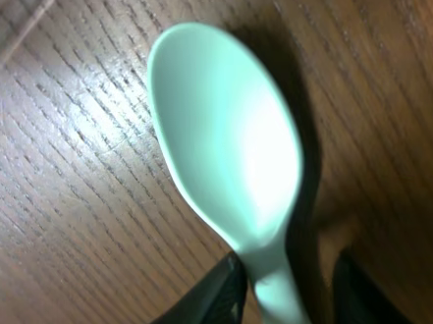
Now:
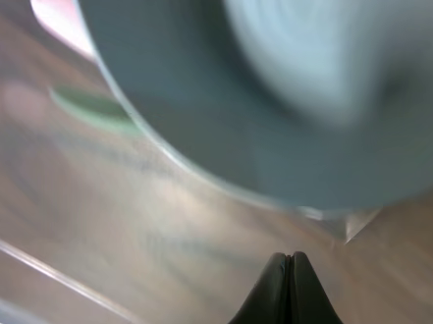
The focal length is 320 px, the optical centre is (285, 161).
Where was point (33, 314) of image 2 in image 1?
out of view
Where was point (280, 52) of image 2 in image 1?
out of view
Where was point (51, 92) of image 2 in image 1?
out of view
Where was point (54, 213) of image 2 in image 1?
out of view
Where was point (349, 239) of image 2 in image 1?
out of view
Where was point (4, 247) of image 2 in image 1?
out of view
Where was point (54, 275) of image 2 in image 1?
out of view
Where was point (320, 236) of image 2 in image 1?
out of view
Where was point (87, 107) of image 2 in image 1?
out of view
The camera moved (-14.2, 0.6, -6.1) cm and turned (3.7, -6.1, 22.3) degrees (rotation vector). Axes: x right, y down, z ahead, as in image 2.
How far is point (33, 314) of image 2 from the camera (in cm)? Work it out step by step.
Match in image 1: out of view, so can't triangulate
Depth ~ 21.3 cm
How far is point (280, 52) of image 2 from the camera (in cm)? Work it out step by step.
Match in image 1: out of view, so can't triangulate
Depth ~ 13.7 cm
